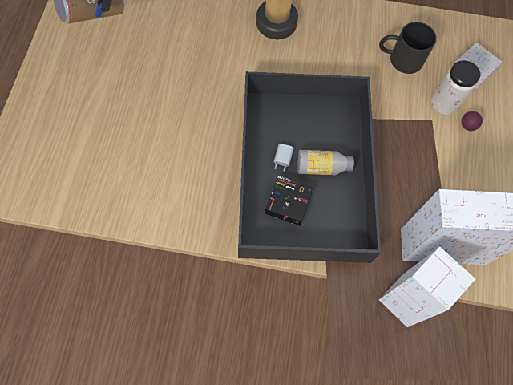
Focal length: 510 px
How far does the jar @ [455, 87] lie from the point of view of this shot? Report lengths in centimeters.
104.1
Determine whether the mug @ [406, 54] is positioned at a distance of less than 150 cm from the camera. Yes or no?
yes
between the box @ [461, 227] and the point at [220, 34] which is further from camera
point at [220, 34]
